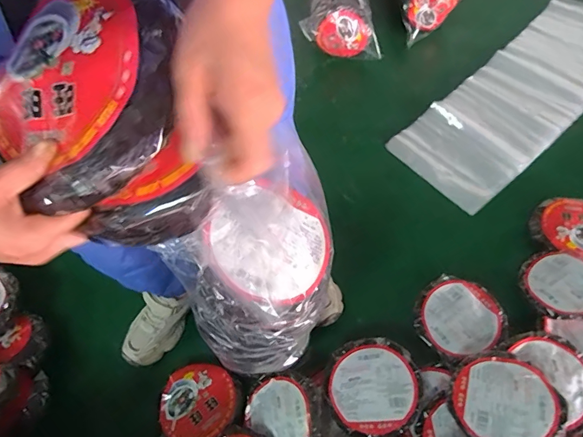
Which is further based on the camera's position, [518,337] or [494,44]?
[494,44]

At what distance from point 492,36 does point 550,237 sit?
2.749 ft

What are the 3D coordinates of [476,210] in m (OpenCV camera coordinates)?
(0.452, -0.020, 0.989)

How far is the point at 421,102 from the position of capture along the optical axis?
122.5 centimetres

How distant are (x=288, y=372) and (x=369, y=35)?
0.962m

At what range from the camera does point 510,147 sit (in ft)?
3.475

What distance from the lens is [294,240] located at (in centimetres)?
49.3

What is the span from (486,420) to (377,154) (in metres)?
0.691

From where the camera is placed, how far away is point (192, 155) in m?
0.255

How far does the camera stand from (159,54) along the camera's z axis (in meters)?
0.274

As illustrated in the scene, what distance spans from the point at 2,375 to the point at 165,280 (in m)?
0.330

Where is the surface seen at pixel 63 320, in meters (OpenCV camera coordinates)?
(-0.494, 0.225, 0.940)

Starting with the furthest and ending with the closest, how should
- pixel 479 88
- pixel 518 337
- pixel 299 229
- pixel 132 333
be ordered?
1. pixel 479 88
2. pixel 132 333
3. pixel 518 337
4. pixel 299 229

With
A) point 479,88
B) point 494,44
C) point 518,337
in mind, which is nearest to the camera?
point 518,337

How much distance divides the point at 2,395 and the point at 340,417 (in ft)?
1.865

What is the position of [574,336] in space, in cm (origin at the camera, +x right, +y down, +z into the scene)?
(55.2, 22.9, 76.7)

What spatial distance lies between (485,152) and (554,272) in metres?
0.369

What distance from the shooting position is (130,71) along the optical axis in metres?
0.269

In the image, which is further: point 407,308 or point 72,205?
point 407,308

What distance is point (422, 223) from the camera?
0.990 metres

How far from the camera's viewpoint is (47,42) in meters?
0.303

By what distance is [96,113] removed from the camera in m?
0.274

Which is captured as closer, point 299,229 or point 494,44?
point 299,229
